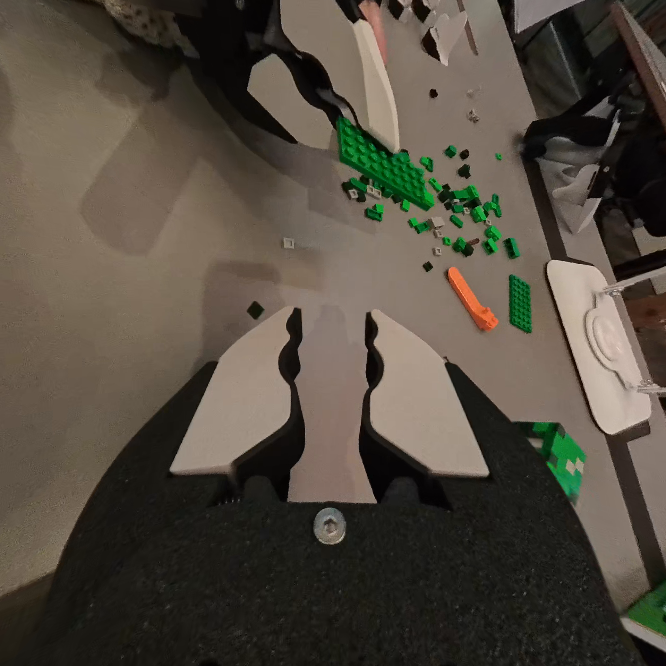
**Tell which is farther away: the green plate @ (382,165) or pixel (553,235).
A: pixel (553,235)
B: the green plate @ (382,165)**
A: pixel (553,235)

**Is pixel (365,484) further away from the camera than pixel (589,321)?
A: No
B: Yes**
A: No

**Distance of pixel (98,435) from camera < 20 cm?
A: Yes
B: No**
A: Yes

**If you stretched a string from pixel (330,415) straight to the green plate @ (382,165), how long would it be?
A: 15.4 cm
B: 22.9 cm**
A: 15.4 cm

